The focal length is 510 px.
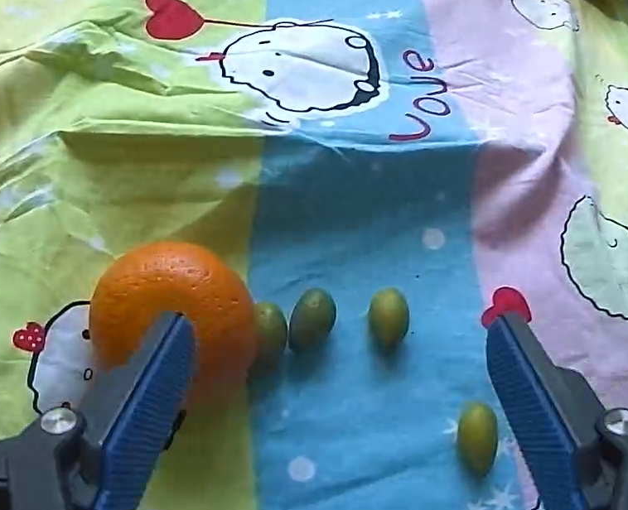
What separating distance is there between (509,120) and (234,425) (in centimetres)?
23.2

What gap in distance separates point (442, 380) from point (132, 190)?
0.164m

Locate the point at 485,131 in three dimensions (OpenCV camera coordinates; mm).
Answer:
(99, -70, 274)

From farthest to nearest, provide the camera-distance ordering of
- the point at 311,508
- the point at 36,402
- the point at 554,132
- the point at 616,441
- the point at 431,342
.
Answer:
1. the point at 554,132
2. the point at 431,342
3. the point at 311,508
4. the point at 36,402
5. the point at 616,441

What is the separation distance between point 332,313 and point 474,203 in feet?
0.351

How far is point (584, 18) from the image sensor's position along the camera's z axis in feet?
1.398

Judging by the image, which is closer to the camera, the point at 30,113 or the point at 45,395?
the point at 45,395

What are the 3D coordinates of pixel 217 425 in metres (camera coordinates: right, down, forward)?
(-0.039, 0.070, 0.197)

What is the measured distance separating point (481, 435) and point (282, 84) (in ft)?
0.660

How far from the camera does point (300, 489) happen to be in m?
0.190

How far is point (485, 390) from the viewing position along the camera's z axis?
225 mm

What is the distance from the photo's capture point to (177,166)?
223mm

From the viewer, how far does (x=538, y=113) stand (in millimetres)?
301

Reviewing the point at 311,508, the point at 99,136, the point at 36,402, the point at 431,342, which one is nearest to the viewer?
the point at 36,402

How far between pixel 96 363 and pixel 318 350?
9.5 centimetres

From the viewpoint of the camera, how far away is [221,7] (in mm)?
307

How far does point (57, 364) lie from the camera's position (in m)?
0.171

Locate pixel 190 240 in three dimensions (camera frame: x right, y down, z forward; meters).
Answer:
(-0.055, -0.006, 0.223)

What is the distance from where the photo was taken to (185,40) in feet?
0.923

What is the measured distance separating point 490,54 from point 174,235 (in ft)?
0.879

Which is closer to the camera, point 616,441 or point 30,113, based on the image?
point 616,441

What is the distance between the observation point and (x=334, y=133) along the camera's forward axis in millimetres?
245

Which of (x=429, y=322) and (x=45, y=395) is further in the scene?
(x=429, y=322)
